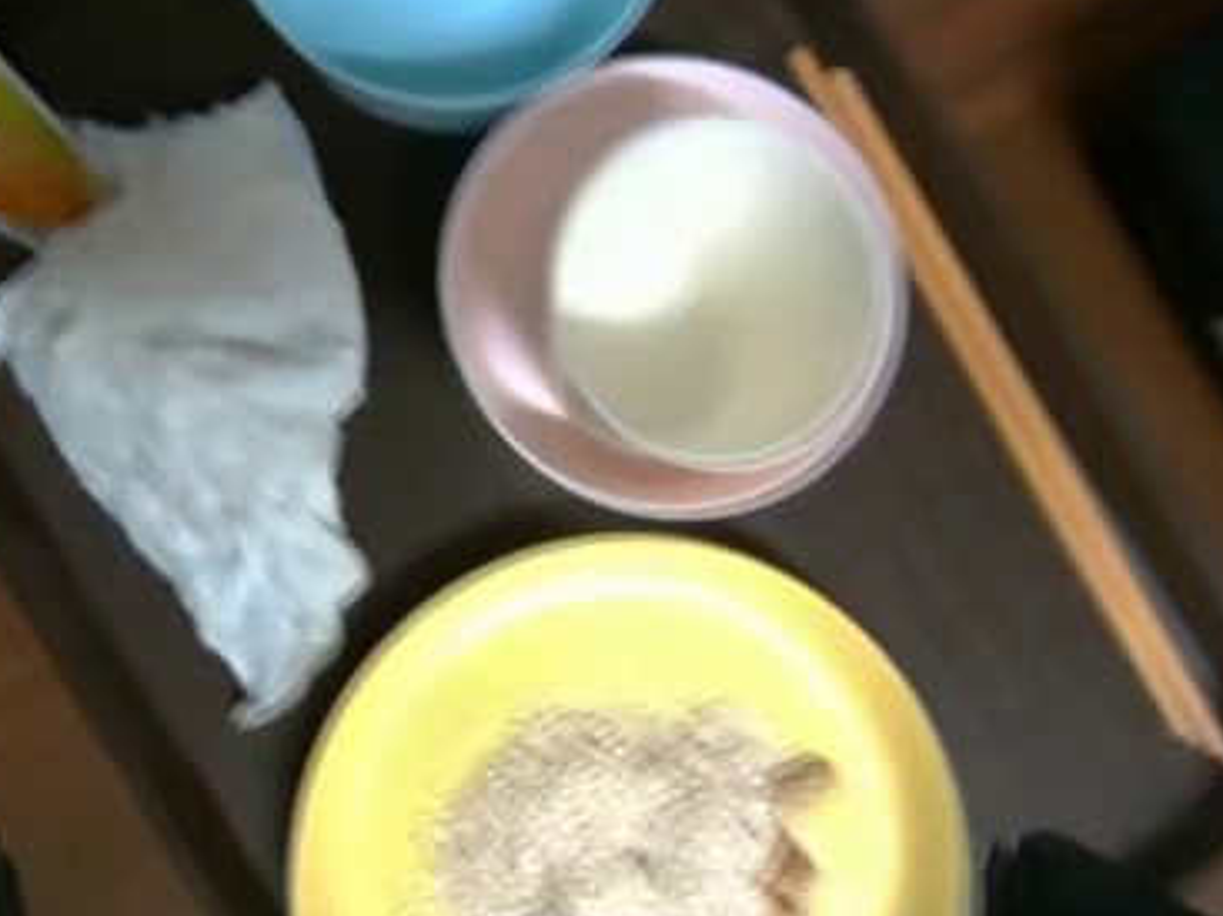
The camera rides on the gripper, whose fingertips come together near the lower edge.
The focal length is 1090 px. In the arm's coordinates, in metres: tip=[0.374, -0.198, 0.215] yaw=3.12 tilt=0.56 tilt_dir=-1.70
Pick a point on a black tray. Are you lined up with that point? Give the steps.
Black tray: pixel (121, 21)
Where the gripper would land: (440, 701)
Gap right in the image ~ -0.099 m
Gap up in the image ~ 0.198 m
Image right, in the arm's axes = (cos(yaw), sin(yaw)) = (cos(3.12), sin(3.12)) = (-1.000, 0.022)
Image up, in the arm's axes = (-sin(yaw), cos(yaw)) = (-0.022, -1.000)
Move = gap right * image right + gap up * image up = -0.099 * (-1.000, 0.022) + 0.198 * (-0.022, -1.000) = (0.095, -0.200) m
Goal = tip + move = (0.374, -0.198) + (0.095, -0.200) = (0.469, -0.398) m
Distance to move = sqrt(0.095**2 + (-0.200)**2) = 0.221 m
Lined up (within 0.02 m)? 0.221 >= 0.02, so no
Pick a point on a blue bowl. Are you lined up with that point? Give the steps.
Blue bowl: pixel (446, 5)
Where the gripper would land: (440, 701)
Gap right in the image ~ -0.003 m
Gap up in the image ~ 0.195 m
Image right, in the arm's axes = (cos(yaw), sin(yaw)) = (cos(3.12), sin(3.12)) = (-1.000, 0.022)
Image up, in the arm's axes = (-sin(yaw), cos(yaw)) = (-0.022, -1.000)
Move = gap right * image right + gap up * image up = -0.003 * (-1.000, 0.022) + 0.195 * (-0.022, -1.000) = (-0.001, -0.195) m
Goal = tip + move = (0.374, -0.198) + (-0.001, -0.195) = (0.373, -0.393) m
Distance to move = sqrt((-0.001)**2 + (-0.195)**2) = 0.195 m
Lined up (within 0.02 m)? 0.195 >= 0.02, so no
